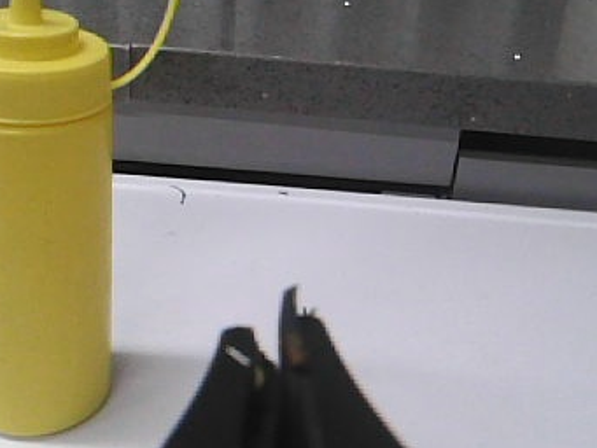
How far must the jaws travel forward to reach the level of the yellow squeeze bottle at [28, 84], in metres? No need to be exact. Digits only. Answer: 0.19
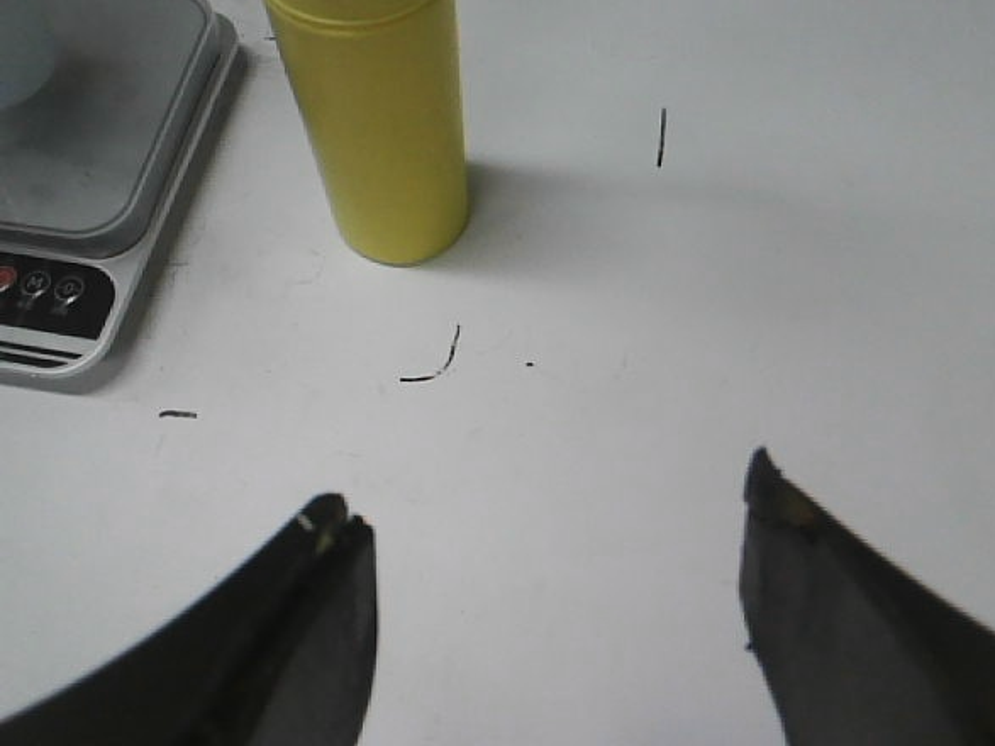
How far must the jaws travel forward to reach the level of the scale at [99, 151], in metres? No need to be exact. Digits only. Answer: 0.27
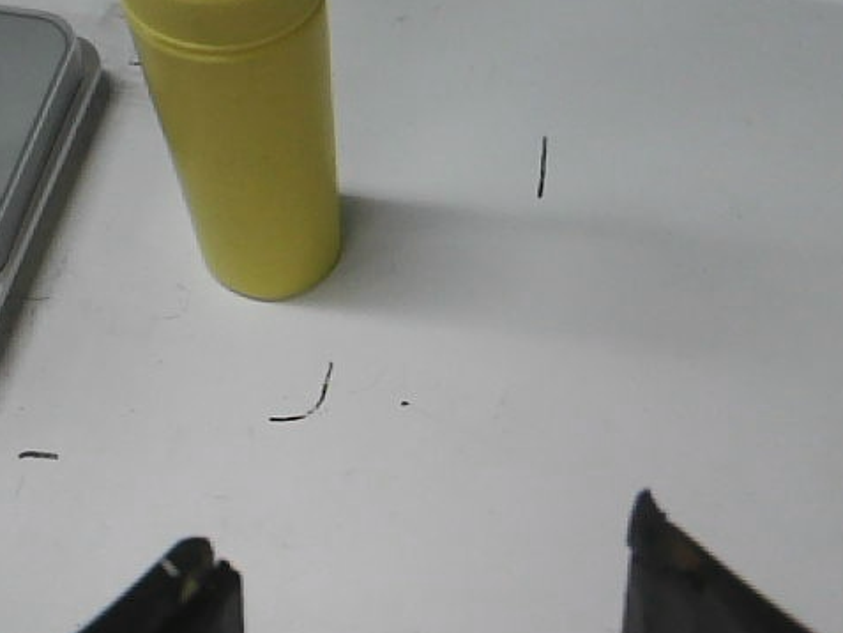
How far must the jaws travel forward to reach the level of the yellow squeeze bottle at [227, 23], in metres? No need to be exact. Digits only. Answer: 0.17
